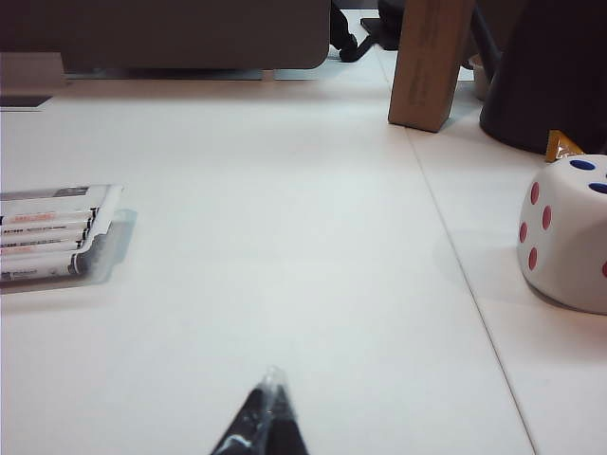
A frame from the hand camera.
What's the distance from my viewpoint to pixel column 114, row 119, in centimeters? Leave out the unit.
58.1
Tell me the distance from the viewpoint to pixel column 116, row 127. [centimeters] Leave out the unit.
55.9
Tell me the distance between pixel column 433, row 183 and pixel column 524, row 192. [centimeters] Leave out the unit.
8.6
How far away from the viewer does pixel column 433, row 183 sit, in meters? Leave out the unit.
0.440
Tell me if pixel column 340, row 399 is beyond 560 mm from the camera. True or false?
False
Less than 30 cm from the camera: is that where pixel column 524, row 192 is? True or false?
False
